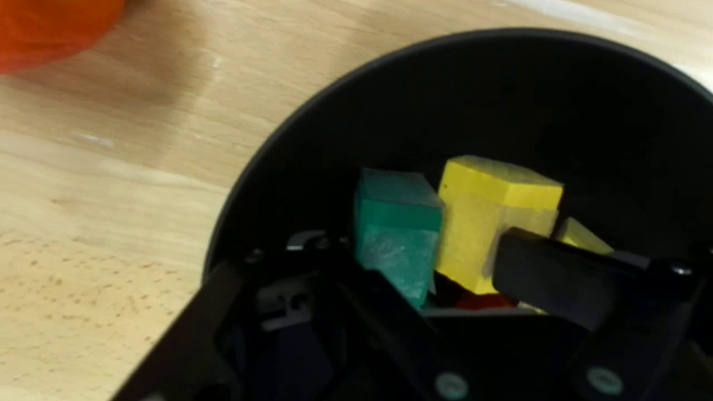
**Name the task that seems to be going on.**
Picking up or placing blocks

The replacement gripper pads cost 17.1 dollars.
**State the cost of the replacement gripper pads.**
17.1 dollars

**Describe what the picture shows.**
A black gripper reaches into a dark round container holding green and yellow blocks on a light wooden table, with an orange-red object at the upper left.

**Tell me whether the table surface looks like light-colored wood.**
Yes, the surface looks like light-colored wood.

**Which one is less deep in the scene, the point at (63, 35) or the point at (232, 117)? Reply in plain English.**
Of the point at (63, 35) and the point at (232, 117), nearest the camera position is the point at (63, 35).

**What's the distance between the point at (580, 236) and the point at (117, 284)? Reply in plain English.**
The point at (117, 284) lies at a distance from the point at (580, 236) of about 8.1 inches.

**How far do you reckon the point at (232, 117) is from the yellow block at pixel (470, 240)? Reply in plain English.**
Going straight from the point at (232, 117) to the yellow block at pixel (470, 240) covers 4.2 inches.

